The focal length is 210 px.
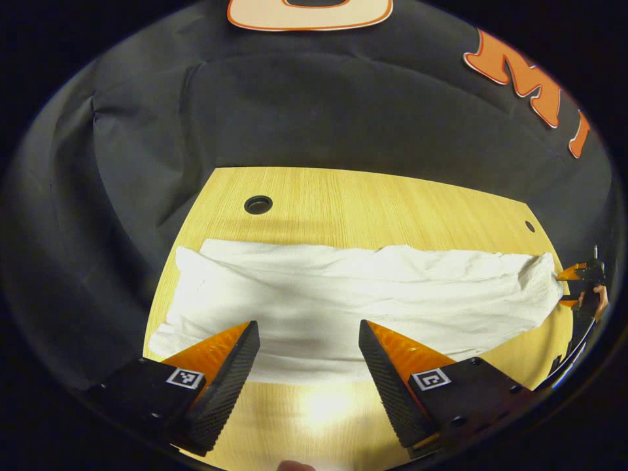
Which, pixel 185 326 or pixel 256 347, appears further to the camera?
pixel 185 326

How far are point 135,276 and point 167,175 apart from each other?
1.185ft

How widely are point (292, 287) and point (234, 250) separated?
0.104m

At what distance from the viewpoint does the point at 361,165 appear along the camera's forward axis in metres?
0.405

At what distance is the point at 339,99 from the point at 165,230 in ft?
1.536

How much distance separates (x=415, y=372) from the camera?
7.1cm

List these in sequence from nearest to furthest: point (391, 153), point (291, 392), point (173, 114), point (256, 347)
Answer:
point (256, 347) < point (291, 392) < point (173, 114) < point (391, 153)

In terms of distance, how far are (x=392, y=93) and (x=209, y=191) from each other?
1.280 ft

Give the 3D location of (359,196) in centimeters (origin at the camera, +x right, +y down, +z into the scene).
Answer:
(8.6, -8.3, 38.1)

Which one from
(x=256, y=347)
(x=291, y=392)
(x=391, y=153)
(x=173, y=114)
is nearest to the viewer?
(x=256, y=347)

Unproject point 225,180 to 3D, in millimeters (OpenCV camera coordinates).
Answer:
(-180, -129, 386)

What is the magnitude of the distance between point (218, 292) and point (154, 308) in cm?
11.2

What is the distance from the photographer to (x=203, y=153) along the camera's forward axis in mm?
364

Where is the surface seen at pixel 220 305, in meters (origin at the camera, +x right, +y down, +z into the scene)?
(-0.118, 0.100, 0.234)

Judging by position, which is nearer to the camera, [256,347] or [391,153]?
[256,347]

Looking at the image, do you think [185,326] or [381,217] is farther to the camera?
[381,217]

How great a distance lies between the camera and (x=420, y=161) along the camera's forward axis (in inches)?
14.73

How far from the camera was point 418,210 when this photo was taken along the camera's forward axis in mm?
376

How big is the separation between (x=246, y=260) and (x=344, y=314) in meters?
0.155

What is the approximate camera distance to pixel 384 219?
0.353 m

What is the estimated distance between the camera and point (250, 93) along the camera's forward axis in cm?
25.6

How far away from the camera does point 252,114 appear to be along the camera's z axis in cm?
29.6

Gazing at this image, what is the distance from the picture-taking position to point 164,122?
0.250 m
